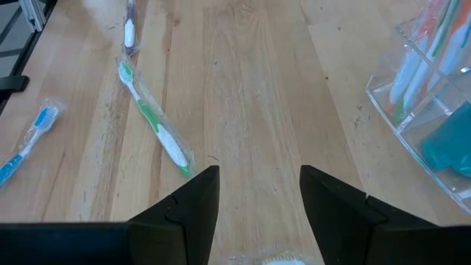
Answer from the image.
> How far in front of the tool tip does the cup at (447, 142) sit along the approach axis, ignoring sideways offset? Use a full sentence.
Along the gripper's pointing direction, the cup at (447, 142) lies ahead of the fingertips by 7.3 cm.
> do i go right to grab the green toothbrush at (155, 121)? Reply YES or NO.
NO.
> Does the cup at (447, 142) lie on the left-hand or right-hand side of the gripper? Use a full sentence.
Compared with the jaws, the cup at (447, 142) is off to the right.
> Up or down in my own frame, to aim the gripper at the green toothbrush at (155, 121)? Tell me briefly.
Go down.
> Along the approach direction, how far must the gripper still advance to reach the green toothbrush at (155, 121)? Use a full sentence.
In the pointing direction, the distance still to close between the jaws and the green toothbrush at (155, 121) is 15.7 cm.
